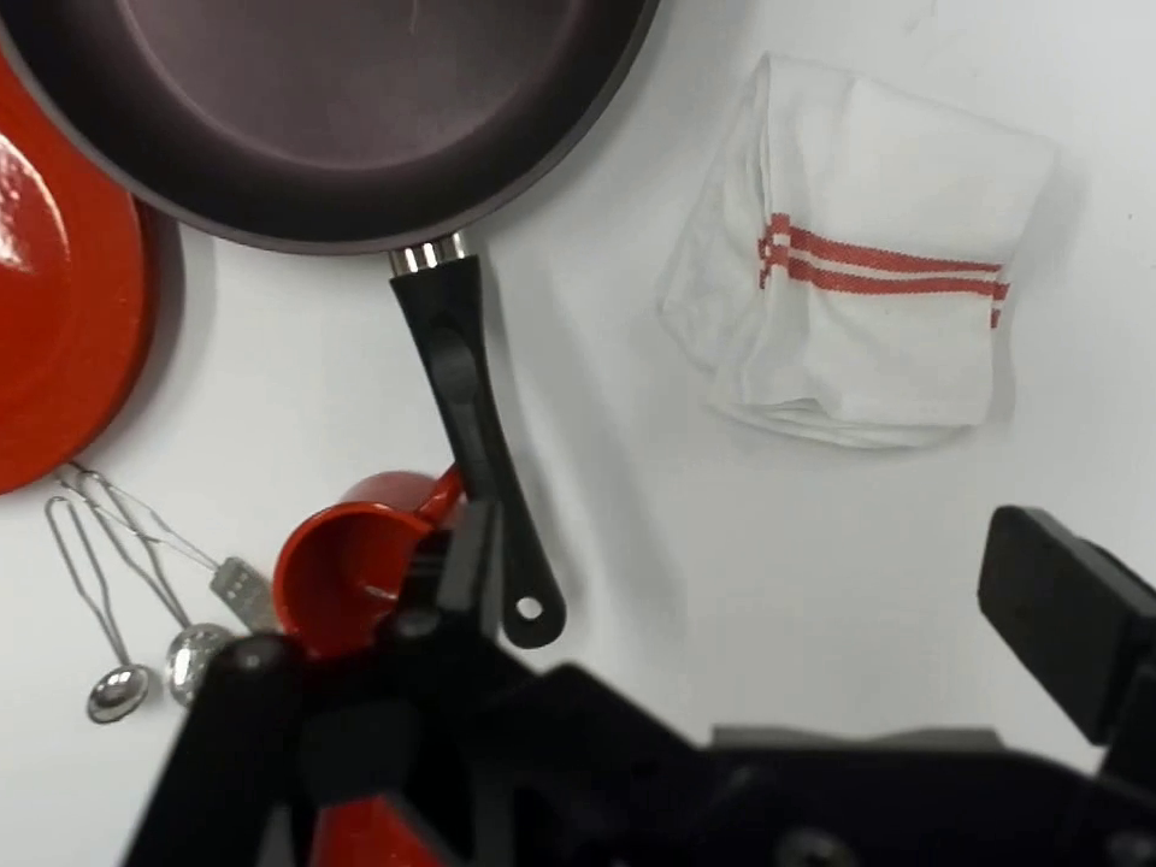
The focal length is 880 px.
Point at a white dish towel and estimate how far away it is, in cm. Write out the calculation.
Position in the image: (831, 296)
Edges: (801, 435), (894, 90)
Size in the image = √((894 - 801)² + (435 - 90)²) = 357 px
Actual size ≈ 17.0 cm
Depth = focal length · actual size / size in the image = 880 · 17.0 / 357 = 41.9 cm
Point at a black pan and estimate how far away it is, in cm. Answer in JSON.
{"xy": [323, 124], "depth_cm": 44.1}
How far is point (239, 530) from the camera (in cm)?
49.5
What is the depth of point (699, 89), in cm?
43.6
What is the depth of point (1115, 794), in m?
0.080
